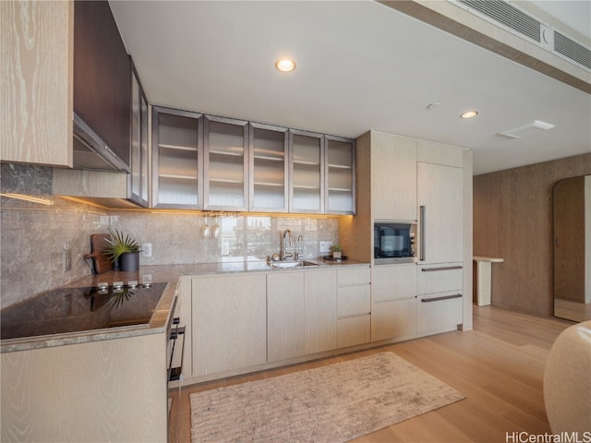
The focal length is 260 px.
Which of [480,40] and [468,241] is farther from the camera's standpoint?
[468,241]

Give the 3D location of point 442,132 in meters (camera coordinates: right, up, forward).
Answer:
(1.56, 0.95, 2.72)

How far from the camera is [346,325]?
253 centimetres

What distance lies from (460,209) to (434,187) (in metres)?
0.48

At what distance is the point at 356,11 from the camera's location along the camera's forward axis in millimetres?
1220

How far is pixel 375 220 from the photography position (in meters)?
2.73

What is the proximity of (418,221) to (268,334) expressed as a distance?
80.4 inches

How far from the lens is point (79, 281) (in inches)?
66.2

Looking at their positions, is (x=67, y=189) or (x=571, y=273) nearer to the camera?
(x=67, y=189)

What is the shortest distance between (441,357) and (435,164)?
2076 mm

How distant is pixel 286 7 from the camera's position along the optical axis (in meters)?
1.20

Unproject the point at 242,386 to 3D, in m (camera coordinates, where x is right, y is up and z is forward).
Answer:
(-0.42, -1.31, 2.03)

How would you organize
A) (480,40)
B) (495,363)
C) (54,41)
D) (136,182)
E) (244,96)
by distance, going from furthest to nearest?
(495,363)
(244,96)
(136,182)
(480,40)
(54,41)

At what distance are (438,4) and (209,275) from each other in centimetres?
215

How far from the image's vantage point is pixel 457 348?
2.71 metres

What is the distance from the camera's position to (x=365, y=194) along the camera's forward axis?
2807 millimetres

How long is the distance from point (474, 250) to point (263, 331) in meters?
4.37

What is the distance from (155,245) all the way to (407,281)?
8.68 ft

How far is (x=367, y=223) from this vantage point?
9.07ft

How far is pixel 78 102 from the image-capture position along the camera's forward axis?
841 millimetres

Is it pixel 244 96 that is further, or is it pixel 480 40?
pixel 244 96

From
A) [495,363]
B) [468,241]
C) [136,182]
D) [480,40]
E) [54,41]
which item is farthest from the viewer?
[468,241]

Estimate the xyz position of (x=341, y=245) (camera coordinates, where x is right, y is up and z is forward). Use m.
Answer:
(0.57, -0.30, 3.18)
